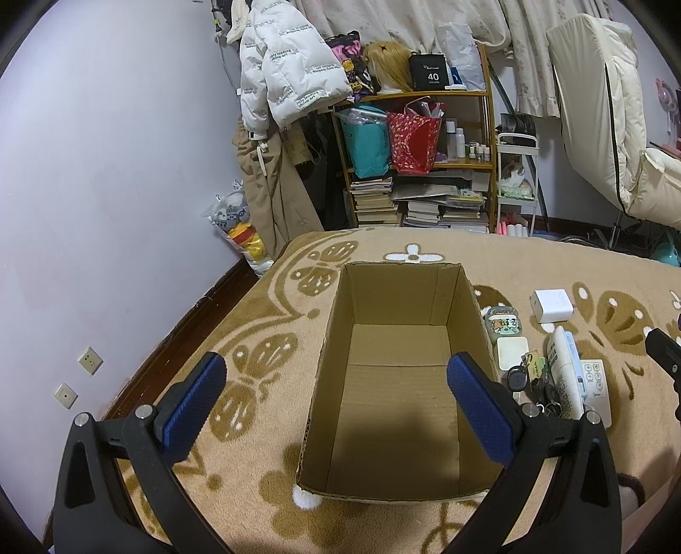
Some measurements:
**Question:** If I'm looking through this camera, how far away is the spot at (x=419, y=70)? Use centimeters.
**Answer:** approx. 76.8 centimeters

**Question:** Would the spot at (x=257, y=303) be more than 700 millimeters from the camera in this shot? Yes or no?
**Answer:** no

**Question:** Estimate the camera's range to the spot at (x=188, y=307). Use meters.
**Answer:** approx. 1.122 meters

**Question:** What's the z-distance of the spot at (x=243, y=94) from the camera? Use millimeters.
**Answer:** approx. 814 millimeters

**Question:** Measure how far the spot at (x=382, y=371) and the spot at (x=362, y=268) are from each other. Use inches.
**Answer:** approx. 5.1 inches

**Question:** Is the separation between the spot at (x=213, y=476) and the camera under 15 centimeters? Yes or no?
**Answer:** no

